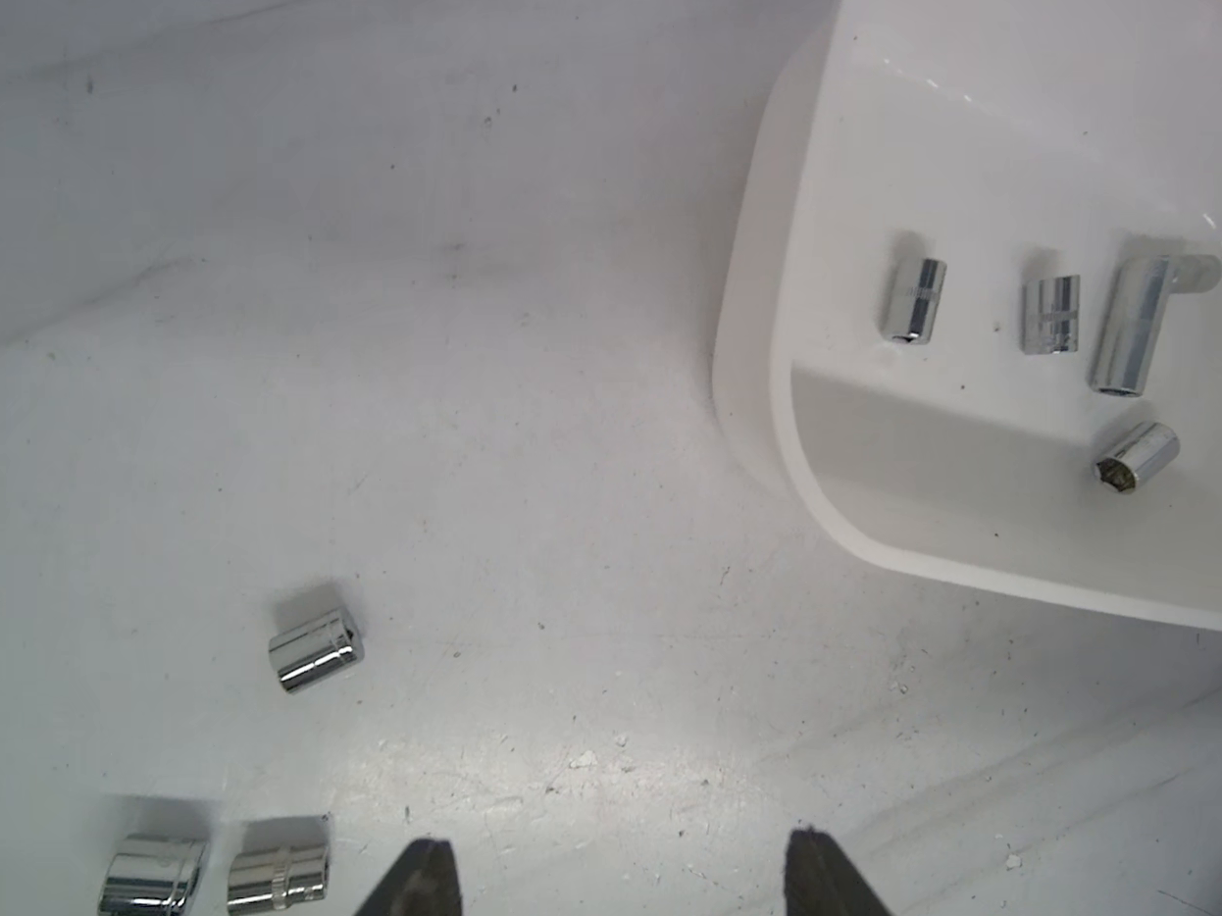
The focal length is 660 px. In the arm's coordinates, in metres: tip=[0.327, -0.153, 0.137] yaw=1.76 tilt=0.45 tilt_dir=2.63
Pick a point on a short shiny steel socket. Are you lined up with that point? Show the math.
Short shiny steel socket: at (920, 274)
Where the gripper would land: (477, 603)
Error right in the image ≈ 0.154 m
Error up in the image ≈ 0.100 m
Image right, in the arm's axes = (cos(yaw), sin(yaw)) = (cos(1.76), sin(1.76)) = (-0.188, 0.982)
Image up, in the arm's axes = (-sin(yaw), cos(yaw)) = (-0.982, -0.188)
Move = error right * image right + error up * image up = 0.154 * (-0.188, 0.982) + 0.100 * (-0.982, -0.188) = (-0.127, 0.132) m
Target = tip + move = (0.327, -0.153) + (-0.127, 0.132) = (0.200, -0.021) m
Distance to move = sqrt((-0.127)^2 + 0.132^2) = 0.183 m
Lined up (within 0.02 m)? 0.183 >= 0.02, so no
